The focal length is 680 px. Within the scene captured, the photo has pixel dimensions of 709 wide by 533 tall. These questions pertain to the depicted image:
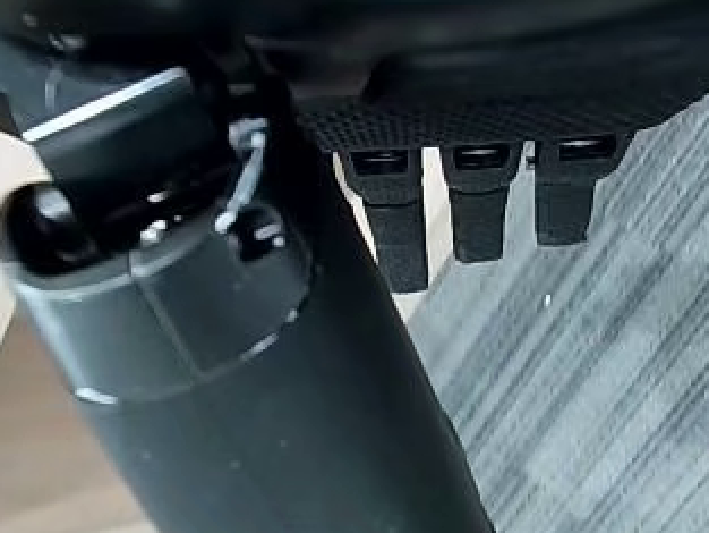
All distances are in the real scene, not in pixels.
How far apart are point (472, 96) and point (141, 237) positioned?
3.4 centimetres

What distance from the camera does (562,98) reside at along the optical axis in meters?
0.068

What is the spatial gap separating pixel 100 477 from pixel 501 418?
388 mm

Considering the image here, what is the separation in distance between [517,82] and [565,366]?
633mm

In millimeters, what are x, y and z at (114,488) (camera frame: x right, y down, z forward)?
(-215, 201, 615)

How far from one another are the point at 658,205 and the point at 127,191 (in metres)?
0.639

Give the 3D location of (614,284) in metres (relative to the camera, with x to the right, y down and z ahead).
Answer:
(0.247, 0.017, 0.636)

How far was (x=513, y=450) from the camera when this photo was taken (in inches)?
26.69

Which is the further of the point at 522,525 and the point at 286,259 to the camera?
the point at 522,525

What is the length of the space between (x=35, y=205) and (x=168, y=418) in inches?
0.93

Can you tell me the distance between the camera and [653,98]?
7.0 centimetres

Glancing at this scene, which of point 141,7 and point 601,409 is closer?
point 141,7

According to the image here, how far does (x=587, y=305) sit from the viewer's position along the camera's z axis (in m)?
0.650

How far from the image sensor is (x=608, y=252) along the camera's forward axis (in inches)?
25.36

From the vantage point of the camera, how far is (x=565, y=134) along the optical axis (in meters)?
0.082

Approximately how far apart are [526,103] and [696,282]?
59.6 centimetres

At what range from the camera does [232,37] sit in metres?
0.055

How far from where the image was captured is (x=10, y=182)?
0.400 m

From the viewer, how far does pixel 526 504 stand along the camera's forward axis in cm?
66.2

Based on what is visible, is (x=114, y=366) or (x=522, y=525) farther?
(x=522, y=525)

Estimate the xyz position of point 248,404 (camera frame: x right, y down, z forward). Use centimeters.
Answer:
(-0.8, 1.0, 5.1)
